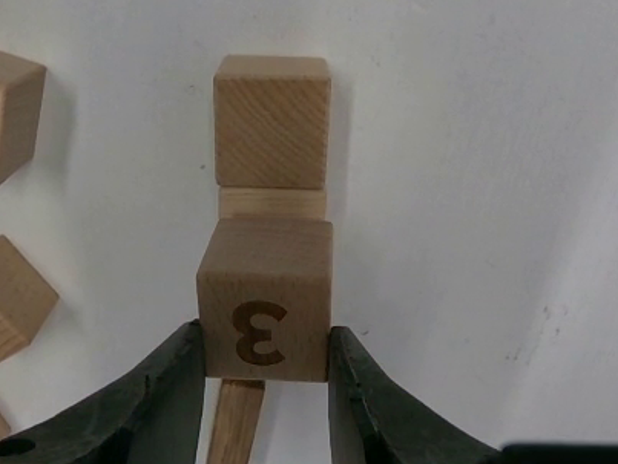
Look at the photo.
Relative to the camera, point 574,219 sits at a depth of 20.4 centimeters.
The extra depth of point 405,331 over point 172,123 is 3.7 centimeters.
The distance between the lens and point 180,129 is 18.6 centimeters.
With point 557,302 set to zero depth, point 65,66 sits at -4.2 centimeters.
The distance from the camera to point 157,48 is 17.5 centimeters.
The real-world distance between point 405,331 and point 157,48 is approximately 12.8 centimeters.
